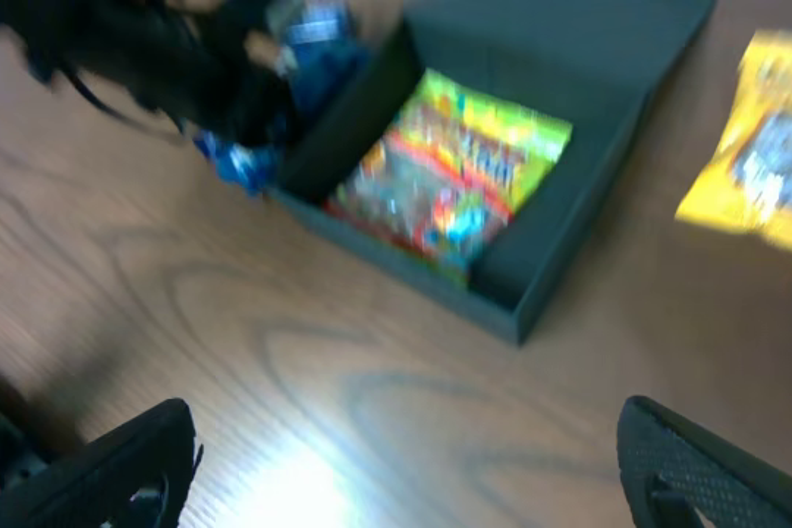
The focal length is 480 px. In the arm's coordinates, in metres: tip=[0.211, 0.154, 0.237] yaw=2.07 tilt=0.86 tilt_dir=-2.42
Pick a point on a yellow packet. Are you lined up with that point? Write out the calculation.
Yellow packet: at (782, 185)
Where the gripper would land, going straight down: (491, 457)
Offset right in the image: about 0.202 m
Offset up in the image: about 0.166 m
Image right, in the arm's axes = (cos(yaw), sin(yaw)) = (cos(2.07), sin(2.07)) = (-0.479, 0.878)
Image up, in the arm's axes = (-sin(yaw), cos(yaw)) = (-0.878, -0.479)
Move = offset right * image right + offset up * image up = 0.202 * (-0.479, 0.878) + 0.166 * (-0.878, -0.479) = (-0.243, 0.098) m
Target = tip + move = (0.211, 0.154) + (-0.243, 0.098) = (-0.032, 0.252) m
Length of the move = sqrt((-0.243)^2 + 0.098^2) = 0.262 m
Lined up (within 0.02 m)? 0.262 >= 0.02, so no
